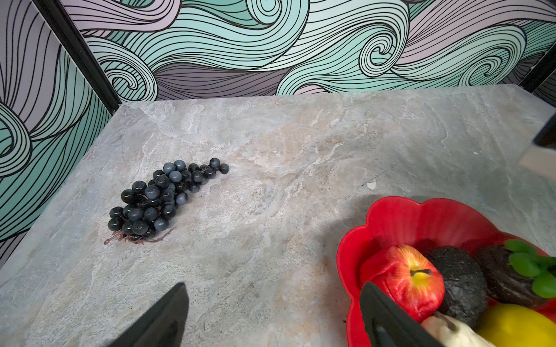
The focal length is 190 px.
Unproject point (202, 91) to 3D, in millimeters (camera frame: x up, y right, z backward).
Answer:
(228, -201, -546)

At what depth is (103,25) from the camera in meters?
0.429

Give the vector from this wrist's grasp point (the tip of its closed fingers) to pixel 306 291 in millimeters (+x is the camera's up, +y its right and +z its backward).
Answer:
(-82, 41, -151)

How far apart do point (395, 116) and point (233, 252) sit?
0.470m

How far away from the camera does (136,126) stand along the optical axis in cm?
45.4

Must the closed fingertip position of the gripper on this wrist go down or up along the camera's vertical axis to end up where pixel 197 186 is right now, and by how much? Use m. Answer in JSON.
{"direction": "up", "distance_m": 0.038}

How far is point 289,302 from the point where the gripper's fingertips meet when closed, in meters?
0.171

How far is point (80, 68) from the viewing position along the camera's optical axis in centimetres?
45.7

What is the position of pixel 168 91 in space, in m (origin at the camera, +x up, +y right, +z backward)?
(0.226, -0.291, -0.539)

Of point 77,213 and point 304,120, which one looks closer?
point 77,213

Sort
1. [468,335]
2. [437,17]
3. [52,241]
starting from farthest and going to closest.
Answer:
[437,17] → [52,241] → [468,335]

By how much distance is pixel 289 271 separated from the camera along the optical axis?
0.853 ft

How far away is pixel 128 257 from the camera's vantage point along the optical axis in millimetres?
272

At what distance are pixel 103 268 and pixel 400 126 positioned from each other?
600mm

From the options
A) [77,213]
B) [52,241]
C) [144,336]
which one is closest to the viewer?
[144,336]

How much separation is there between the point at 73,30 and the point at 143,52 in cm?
12.9

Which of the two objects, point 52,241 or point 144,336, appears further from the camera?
point 52,241

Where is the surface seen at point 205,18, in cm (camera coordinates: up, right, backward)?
(33.5, -15.2, -43.4)

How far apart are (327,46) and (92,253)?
611mm

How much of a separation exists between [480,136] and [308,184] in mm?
412

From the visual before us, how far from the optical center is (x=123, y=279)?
0.834ft

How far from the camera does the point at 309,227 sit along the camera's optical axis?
299mm

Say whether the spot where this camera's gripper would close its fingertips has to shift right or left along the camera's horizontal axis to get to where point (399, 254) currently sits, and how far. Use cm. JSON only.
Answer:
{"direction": "right", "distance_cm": 13.0}

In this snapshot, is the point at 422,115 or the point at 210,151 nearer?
the point at 210,151

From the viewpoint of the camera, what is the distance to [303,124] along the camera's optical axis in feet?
1.494

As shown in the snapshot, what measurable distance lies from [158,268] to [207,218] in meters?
0.086

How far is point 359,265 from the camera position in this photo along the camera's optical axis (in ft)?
0.764
